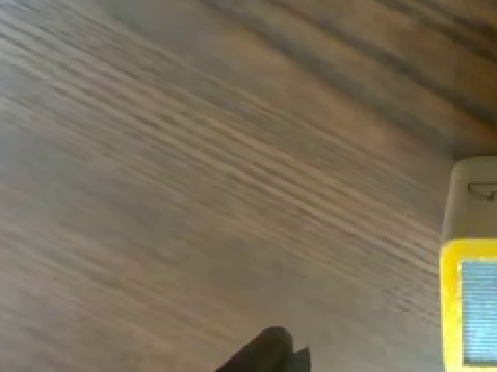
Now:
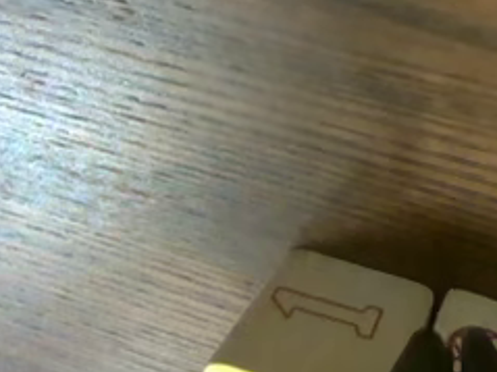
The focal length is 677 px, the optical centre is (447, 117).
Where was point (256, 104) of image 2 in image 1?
[351, 211]
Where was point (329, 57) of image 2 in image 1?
[426, 193]
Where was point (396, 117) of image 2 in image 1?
hidden
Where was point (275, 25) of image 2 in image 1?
[391, 161]
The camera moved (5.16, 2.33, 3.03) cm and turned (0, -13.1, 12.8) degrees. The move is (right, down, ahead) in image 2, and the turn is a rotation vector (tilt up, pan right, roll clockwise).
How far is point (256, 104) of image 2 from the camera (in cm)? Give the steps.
Same point in image 1: (351, 211)
Lens distortion: small
Without the rotation = (351, 211) rotated by (0, 13.1, -12.8) degrees = (528, 212)
Parallax in x = 528 - 256 = 272 px
Pixels from centre = 528 - 447 = 81 px
Depth = (focal length · move right - pixels from centre · move ahead) / parallax = (677 · 5.16 - 81 · 3.03) / 272 = (3493.32 - 245.43) / 272 = 3247.89 / 272 = 11.9 cm
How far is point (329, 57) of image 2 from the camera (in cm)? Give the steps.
Same point in image 1: (426, 193)
Lens distortion: small
Without the rotation = (426, 193) rotated by (0, 13.1, -12.8) degrees = (599, 180)
Parallax in x = 599 - 329 = 270 px
Pixels from centre = 599 - 447 = 152 px
Depth = (focal length · move right - pixels from centre · move ahead) / parallax = (677 · 5.16 - 152 · 3.03) / 270 = (3493.32 - 460.56) / 270 = 3032.76 / 270 = 11.2 cm
